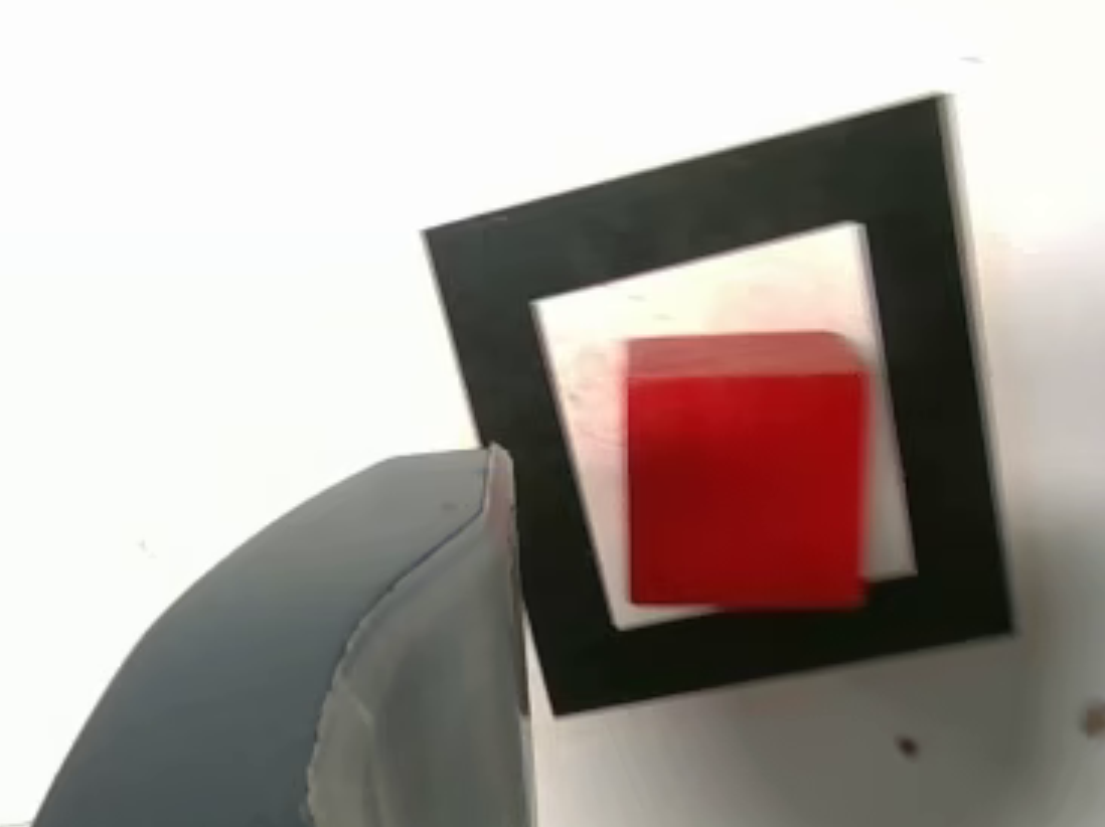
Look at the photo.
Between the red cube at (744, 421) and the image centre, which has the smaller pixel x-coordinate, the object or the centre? the centre
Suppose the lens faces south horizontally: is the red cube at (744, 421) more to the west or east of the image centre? west
